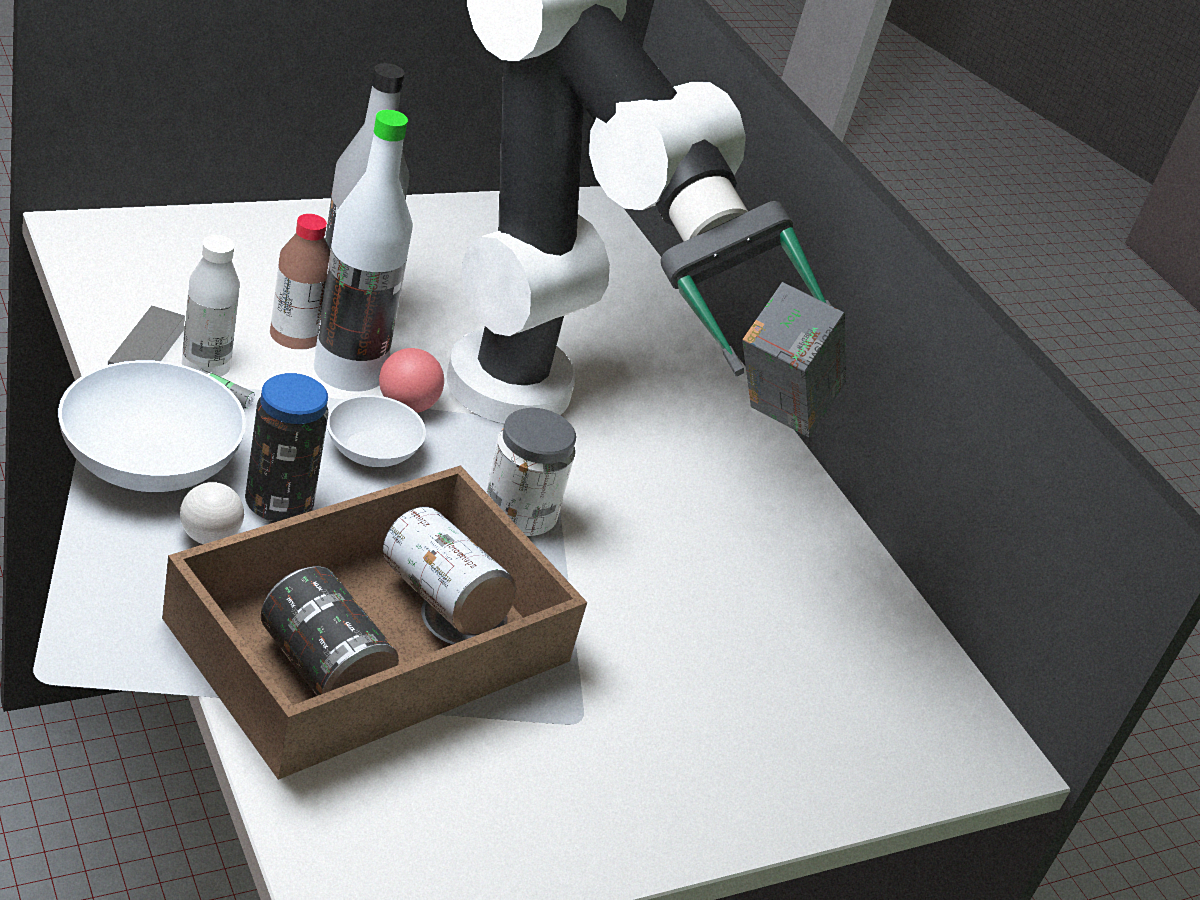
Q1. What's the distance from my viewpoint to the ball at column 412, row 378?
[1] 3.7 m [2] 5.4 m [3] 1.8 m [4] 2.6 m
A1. [3] 1.8 m

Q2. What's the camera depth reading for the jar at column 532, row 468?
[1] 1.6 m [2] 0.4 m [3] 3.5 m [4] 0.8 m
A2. [1] 1.6 m

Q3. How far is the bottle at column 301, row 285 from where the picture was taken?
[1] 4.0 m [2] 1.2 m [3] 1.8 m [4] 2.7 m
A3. [3] 1.8 m

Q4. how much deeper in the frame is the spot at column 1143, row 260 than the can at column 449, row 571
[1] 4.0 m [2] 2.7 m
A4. [2] 2.7 m

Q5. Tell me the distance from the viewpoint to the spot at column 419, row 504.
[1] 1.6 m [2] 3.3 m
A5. [1] 1.6 m

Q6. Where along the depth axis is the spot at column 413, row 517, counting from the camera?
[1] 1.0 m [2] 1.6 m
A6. [2] 1.6 m

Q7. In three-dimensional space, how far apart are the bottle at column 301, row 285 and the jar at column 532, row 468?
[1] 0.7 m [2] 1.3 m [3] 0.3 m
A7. [3] 0.3 m

